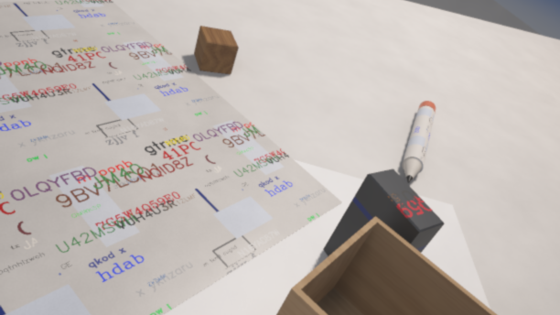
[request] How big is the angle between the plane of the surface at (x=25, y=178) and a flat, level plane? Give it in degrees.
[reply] 0
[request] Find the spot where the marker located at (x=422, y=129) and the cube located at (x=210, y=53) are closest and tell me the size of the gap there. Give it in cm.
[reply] 16.4
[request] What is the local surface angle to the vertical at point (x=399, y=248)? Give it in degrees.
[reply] 0
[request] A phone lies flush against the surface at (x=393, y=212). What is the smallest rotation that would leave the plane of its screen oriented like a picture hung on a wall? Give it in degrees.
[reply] 0
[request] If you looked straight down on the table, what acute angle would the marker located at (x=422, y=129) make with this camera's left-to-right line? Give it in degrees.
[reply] 68
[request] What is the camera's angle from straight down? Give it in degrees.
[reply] 54
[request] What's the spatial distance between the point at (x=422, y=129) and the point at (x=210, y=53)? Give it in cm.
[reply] 19.6
